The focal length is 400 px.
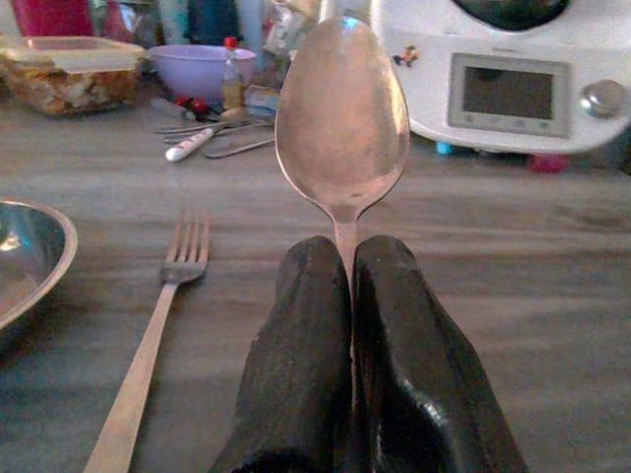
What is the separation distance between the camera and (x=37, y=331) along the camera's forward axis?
0.557ft

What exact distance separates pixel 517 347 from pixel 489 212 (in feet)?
0.486

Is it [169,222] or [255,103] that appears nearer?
[169,222]

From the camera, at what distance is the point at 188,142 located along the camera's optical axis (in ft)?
1.226

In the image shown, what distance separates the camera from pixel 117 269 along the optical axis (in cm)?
21.2

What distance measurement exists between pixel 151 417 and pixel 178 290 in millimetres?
71

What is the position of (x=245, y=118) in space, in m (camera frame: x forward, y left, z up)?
(0.467, 0.082, 0.132)

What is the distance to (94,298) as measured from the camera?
191 millimetres

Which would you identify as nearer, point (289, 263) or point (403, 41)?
point (289, 263)

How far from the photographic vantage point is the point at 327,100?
0.402 feet

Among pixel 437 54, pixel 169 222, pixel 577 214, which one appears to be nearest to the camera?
pixel 169 222

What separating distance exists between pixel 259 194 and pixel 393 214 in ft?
0.340

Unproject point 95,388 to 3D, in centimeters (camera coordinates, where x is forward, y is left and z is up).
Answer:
(14.9, 8.4, -6.0)

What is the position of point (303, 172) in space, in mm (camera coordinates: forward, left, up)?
(124, 4, 18)

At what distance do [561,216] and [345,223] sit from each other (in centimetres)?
26.7

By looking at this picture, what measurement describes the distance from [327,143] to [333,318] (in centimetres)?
7.0

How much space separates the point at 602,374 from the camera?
17.3cm

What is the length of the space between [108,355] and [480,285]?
191 mm

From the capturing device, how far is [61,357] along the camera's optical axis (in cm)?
16.0

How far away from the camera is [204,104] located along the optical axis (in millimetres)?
485

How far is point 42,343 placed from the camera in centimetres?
16.5

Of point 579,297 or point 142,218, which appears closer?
point 579,297

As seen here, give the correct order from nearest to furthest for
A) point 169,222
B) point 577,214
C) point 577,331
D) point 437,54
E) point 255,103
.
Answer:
point 577,331 < point 169,222 < point 577,214 < point 437,54 < point 255,103
